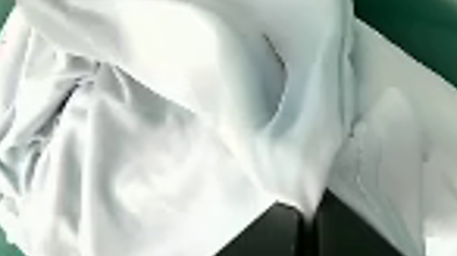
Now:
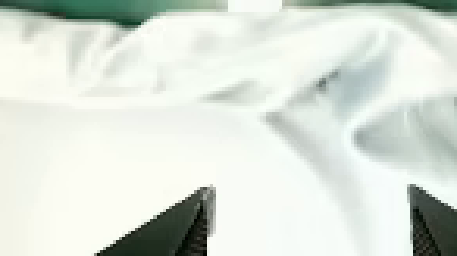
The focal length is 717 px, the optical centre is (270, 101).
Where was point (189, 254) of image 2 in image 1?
on the gripper
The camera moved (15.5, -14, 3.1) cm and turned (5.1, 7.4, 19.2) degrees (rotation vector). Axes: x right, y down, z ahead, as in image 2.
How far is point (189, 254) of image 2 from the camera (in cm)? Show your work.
Same point in image 1: it moves with the camera, so can't triangulate
Depth: about 14.5 cm
